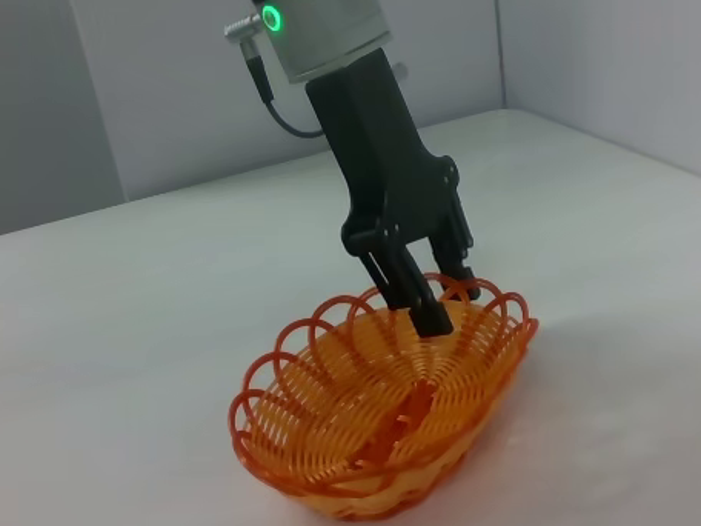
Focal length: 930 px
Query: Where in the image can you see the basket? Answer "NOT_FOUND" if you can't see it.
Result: 383,414
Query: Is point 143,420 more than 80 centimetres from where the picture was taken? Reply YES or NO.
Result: NO
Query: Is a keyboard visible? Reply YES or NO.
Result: NO
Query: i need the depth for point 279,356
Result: 47.5 centimetres
